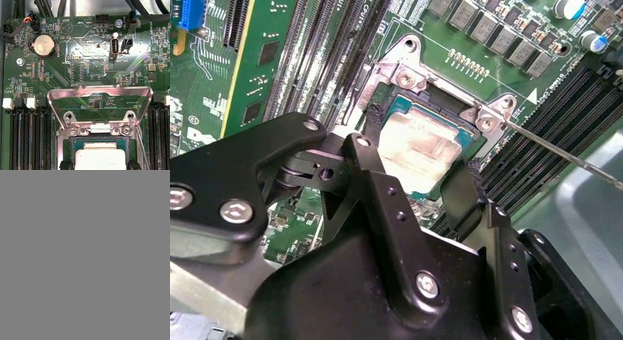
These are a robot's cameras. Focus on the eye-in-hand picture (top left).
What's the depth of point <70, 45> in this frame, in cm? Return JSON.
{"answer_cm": 17.3}
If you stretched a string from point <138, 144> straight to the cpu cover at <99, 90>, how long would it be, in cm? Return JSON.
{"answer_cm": 5.9}
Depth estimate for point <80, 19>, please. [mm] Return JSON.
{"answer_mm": 176}
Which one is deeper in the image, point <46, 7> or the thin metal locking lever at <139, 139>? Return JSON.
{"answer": "point <46, 7>"}
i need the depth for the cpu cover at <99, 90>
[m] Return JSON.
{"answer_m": 0.163}
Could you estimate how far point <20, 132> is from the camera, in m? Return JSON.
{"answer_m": 0.161}
